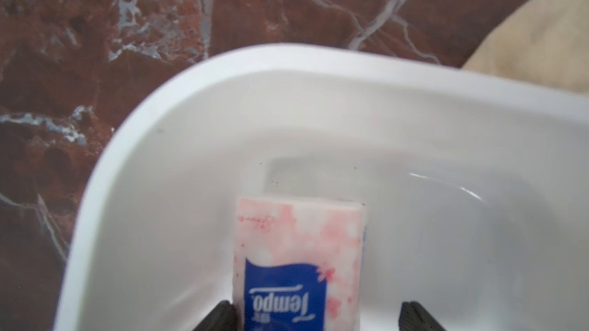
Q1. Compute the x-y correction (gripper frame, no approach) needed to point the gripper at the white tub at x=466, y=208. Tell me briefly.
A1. Move 6.9 centimetres to the right and 2.7 centimetres up.

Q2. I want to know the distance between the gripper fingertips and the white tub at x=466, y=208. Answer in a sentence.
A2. The gap from the gripper tips to the white tub at x=466, y=208 is around 8.0 centimetres.

